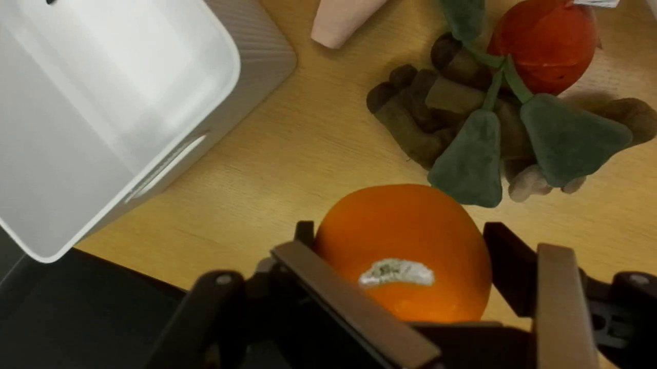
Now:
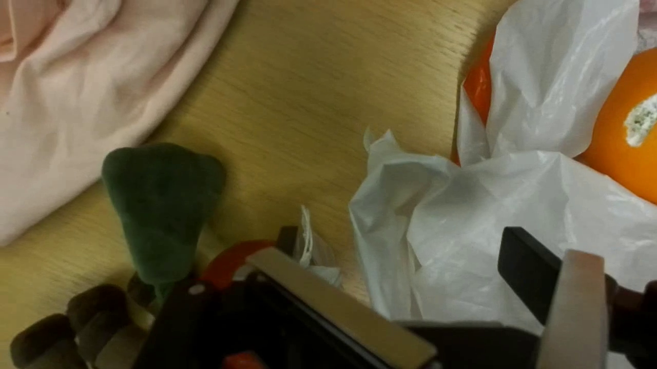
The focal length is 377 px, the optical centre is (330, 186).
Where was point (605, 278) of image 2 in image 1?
on the gripper
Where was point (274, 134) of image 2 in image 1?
out of view
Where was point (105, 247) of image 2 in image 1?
[402, 40]
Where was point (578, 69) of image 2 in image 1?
out of view
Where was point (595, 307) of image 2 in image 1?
on the gripper
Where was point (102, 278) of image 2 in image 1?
[400, 64]
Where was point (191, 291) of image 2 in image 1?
on the gripper
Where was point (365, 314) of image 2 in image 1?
on the gripper
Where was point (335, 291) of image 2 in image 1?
on the gripper
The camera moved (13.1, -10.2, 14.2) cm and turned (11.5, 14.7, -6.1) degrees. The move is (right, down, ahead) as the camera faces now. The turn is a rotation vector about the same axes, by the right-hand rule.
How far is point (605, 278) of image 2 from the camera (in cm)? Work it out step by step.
Same point in image 1: it moves with the camera, so can't triangulate
Estimated depth ≈ 11.3 cm
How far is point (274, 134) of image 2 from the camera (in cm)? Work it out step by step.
Same point in image 1: out of view, so can't triangulate
Estimated depth ≈ 23.9 cm
